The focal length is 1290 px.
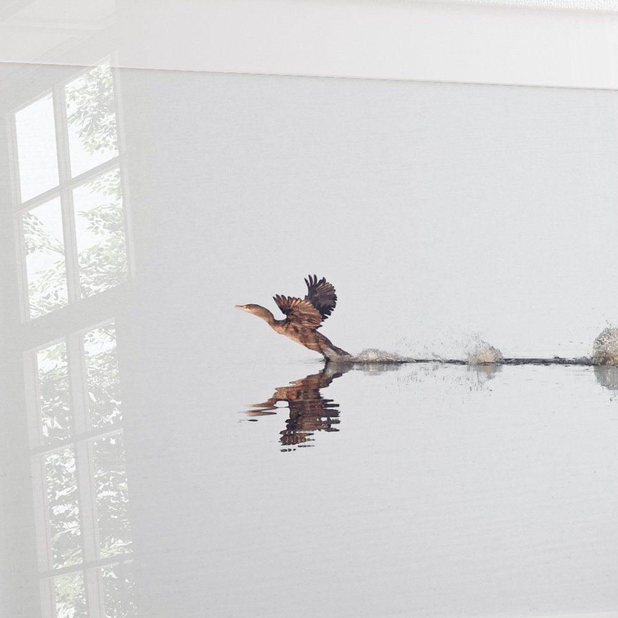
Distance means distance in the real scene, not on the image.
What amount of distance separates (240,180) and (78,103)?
17cm

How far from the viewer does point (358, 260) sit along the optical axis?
1.33 metres

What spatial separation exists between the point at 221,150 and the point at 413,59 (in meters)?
0.23

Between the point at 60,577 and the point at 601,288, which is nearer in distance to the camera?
the point at 60,577

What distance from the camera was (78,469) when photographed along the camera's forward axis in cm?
121

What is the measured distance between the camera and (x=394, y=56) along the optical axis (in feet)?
4.46

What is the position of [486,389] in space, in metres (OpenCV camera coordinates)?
(0.19, 0.08, 1.35)

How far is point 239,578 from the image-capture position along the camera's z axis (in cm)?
125

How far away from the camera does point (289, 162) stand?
132 centimetres

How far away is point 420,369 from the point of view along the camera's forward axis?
1.33 m

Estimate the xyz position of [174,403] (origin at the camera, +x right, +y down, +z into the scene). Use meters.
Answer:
(-0.13, 0.09, 1.25)

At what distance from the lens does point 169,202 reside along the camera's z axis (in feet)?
4.17

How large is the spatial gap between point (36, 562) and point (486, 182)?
0.61m

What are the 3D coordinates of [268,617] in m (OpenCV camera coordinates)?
(-0.04, 0.30, 1.25)

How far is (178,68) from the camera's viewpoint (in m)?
1.29

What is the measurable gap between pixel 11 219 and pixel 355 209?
34cm

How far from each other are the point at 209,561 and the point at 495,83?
588mm

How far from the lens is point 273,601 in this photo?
4.12 feet

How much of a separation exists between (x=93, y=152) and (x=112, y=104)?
5cm

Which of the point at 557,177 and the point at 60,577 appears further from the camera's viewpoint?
the point at 557,177
